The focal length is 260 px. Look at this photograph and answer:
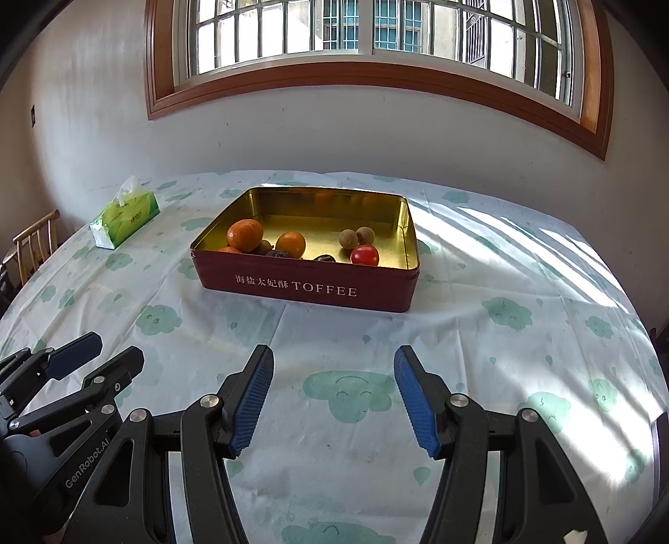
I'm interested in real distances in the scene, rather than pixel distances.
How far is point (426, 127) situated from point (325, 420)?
0.663m

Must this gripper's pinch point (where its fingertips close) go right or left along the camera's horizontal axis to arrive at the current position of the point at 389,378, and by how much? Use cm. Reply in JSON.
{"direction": "right", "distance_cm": 4.3}

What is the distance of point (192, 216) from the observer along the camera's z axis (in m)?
0.408

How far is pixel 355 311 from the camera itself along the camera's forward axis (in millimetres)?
246

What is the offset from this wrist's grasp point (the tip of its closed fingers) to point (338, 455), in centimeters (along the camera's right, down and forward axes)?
(0.2, 7.9, 1.7)

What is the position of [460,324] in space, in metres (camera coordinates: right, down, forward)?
(0.126, 0.041, 0.230)

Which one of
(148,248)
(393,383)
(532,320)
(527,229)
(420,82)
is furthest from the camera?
(420,82)

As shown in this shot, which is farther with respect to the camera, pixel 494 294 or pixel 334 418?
pixel 494 294

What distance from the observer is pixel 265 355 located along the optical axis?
0.352 ft

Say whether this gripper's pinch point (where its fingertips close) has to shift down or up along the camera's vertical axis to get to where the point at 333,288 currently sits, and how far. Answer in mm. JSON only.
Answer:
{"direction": "up", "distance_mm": 32}

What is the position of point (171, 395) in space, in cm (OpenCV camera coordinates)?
(-13.5, 9.4, 16.9)

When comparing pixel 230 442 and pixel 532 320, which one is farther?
pixel 532 320

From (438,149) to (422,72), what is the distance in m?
0.211

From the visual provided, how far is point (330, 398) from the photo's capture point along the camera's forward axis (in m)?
0.179

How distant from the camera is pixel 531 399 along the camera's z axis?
6.35 inches

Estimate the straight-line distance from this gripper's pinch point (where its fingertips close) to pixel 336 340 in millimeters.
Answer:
92

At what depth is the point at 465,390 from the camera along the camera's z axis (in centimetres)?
17.8

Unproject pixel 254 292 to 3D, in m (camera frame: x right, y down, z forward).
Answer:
(-0.081, 0.009, 0.257)

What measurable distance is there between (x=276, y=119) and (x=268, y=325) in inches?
24.68

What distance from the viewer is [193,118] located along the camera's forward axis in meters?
0.624

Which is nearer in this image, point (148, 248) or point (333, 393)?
point (333, 393)

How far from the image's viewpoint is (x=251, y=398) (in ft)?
0.275

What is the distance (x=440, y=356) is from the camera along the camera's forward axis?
0.205 m

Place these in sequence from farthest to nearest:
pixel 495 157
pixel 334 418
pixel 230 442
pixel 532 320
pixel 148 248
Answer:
pixel 495 157
pixel 148 248
pixel 532 320
pixel 334 418
pixel 230 442

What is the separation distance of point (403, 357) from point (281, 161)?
71.7 centimetres

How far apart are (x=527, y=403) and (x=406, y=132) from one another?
2.077 ft

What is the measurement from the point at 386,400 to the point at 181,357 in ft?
0.595
